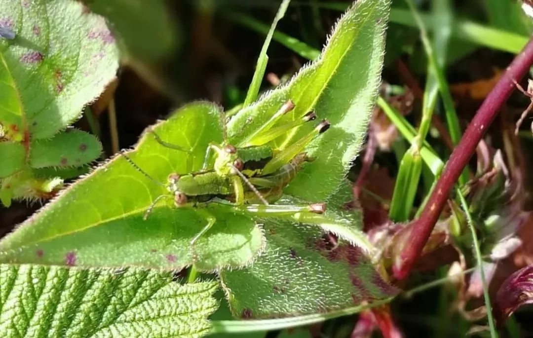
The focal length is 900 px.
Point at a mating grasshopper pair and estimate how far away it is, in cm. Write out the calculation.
Pixel: (245, 174)
Edges: (147, 207), (328, 126)
Size in pixels = √((328 - 147)² + (207 - 126)²) = 198 px
True size ≈ 2.9 cm
Depth = focal length · true size / size in pixels = 900 · 2.9 / 198 = 13.2 cm
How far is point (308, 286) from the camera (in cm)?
13.6
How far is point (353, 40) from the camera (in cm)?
13.5
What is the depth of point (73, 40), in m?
0.141
